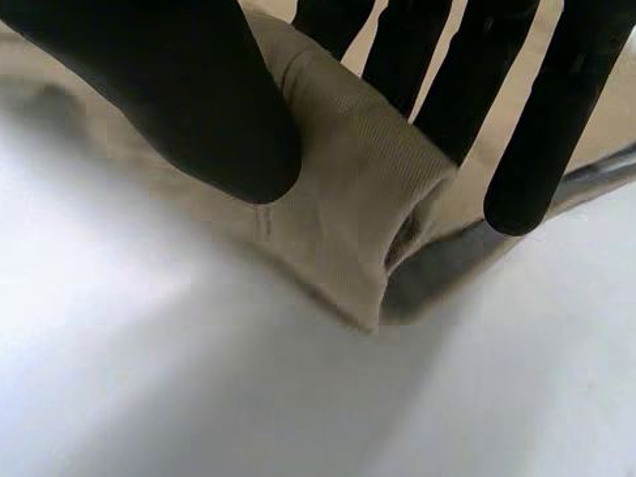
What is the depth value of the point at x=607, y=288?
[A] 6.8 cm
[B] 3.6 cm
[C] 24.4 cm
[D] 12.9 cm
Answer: C
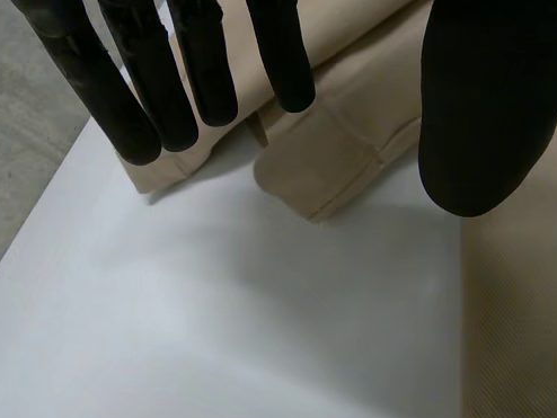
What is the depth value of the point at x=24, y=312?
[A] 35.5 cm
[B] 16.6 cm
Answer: A
